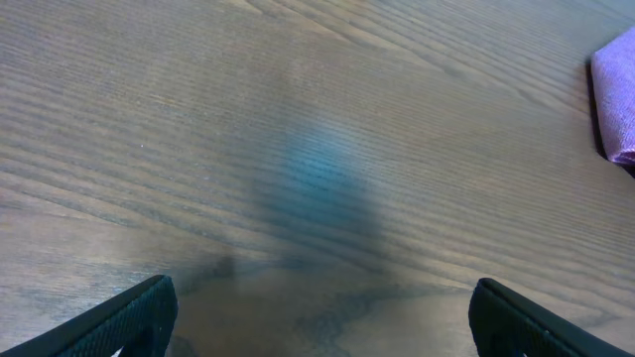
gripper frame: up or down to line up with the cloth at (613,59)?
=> Shift up.
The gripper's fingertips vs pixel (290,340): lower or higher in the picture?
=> In the picture, the gripper's fingertips appear higher than pixel (290,340).
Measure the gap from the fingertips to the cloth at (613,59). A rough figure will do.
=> That's about 42cm.
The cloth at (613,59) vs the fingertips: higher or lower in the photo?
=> In the photo, the cloth at (613,59) appears higher than the fingertips.
